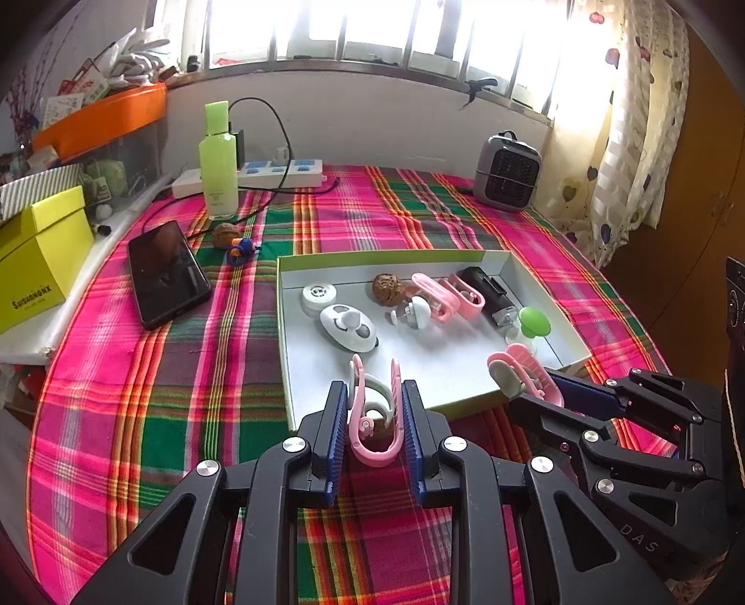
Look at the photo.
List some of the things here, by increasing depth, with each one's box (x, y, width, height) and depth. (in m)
green push pin: [518, 307, 33, 31]; 0.213 m
shallow white box: [277, 250, 313, 180]; 0.214 m
black smartphone: [128, 221, 84, 109]; 0.219 m
green bottle: [199, 101, 39, 119]; 0.256 m
small blue toy: [227, 237, 33, 30]; 0.257 m
white power strip: [172, 160, 153, 39]; 0.387 m
gray portable heater: [474, 130, 67, 82]; 0.403 m

